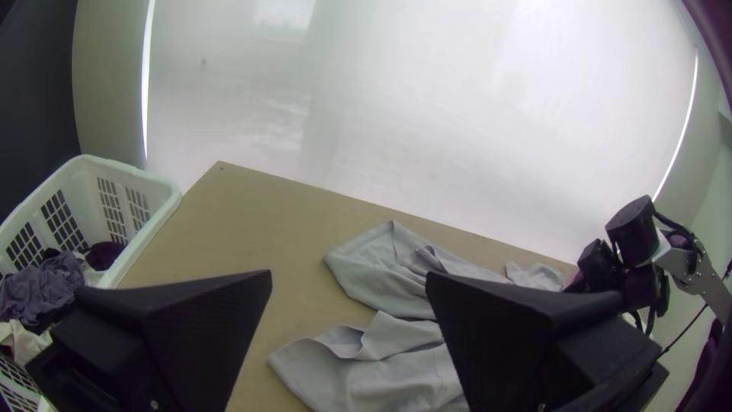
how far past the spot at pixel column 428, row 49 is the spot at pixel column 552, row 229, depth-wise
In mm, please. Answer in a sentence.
Seen from the camera, the spot at pixel column 552, row 229 lies further off than the spot at pixel column 428, row 49 by about 204mm.

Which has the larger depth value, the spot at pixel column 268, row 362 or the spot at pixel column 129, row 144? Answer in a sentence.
Of the pair the spot at pixel column 268, row 362 and the spot at pixel column 129, row 144, the one farther out is the spot at pixel column 129, row 144.

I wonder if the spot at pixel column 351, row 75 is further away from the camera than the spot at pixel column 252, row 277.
yes

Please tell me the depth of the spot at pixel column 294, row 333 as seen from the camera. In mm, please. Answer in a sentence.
The camera sees the spot at pixel column 294, row 333 at a depth of 280mm.

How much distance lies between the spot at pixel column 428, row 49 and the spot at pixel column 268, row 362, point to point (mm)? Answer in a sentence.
Measured in 3D, the distance from the spot at pixel column 428, row 49 to the spot at pixel column 268, row 362 is 602mm.

